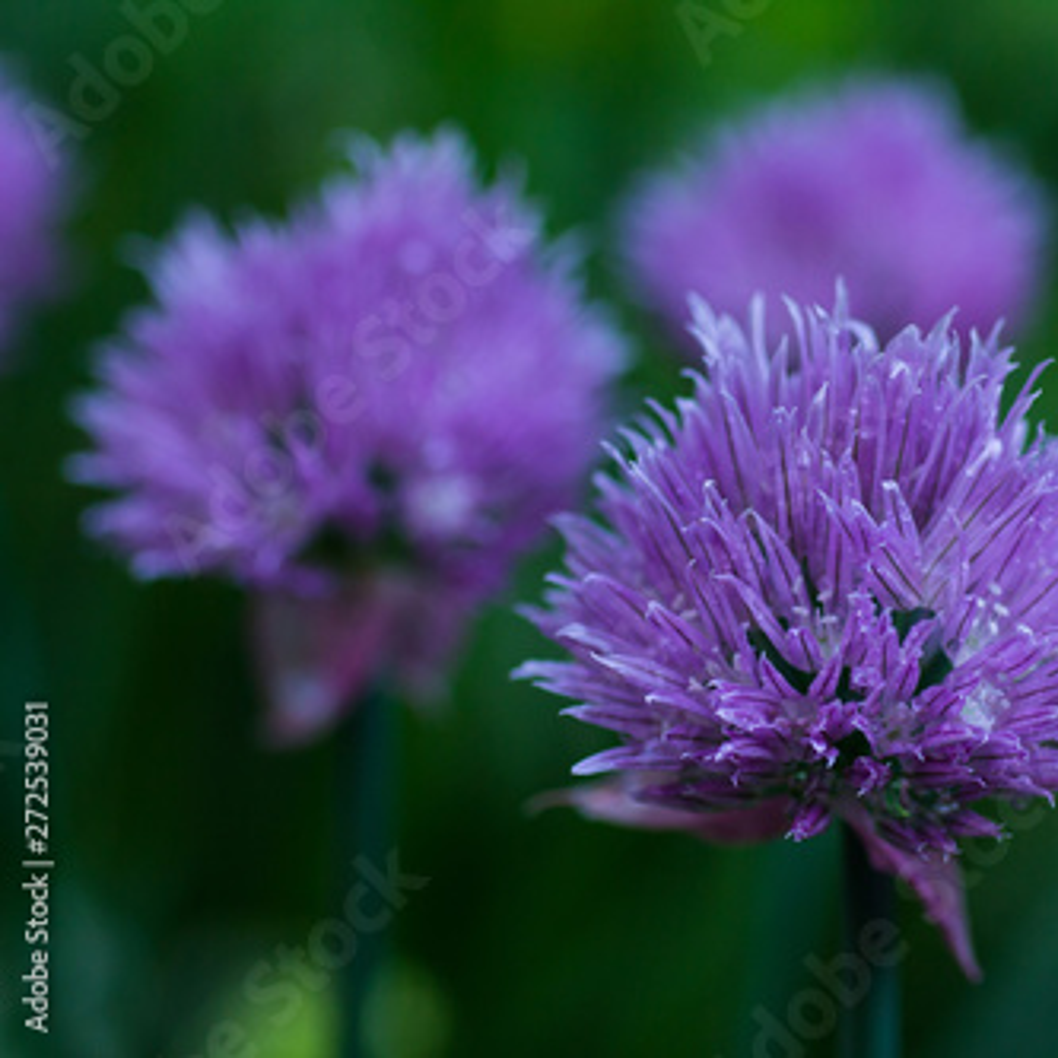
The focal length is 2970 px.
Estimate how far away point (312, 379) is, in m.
0.208
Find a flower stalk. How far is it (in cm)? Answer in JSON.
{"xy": [363, 843], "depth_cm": 20.7}
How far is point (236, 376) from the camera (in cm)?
21.0
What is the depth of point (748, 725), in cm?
15.1
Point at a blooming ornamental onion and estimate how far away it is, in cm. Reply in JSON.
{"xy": [843, 598], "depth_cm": 15.4}
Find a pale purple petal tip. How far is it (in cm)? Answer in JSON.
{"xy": [665, 818], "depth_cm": 16.4}
